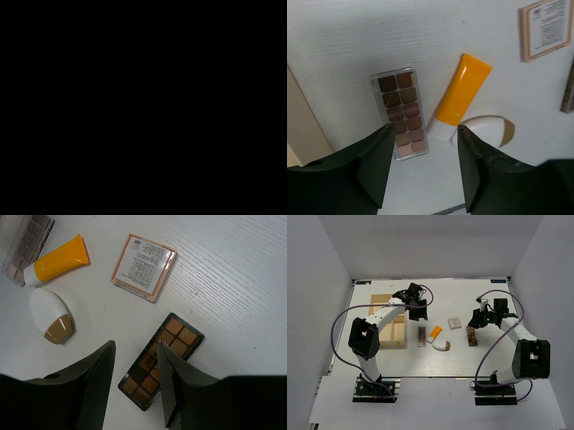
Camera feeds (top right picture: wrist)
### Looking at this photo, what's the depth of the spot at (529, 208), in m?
Roughly 0.046 metres from the viewpoint.

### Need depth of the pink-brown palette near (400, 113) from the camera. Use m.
Looks like 0.248 metres.

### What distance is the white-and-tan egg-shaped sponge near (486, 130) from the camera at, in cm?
28.4 centimetres or so.

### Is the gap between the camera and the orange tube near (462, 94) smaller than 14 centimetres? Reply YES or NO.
NO

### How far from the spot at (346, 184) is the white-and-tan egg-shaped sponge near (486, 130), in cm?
That's roughly 24.0 centimetres.

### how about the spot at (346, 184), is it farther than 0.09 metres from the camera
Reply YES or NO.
NO

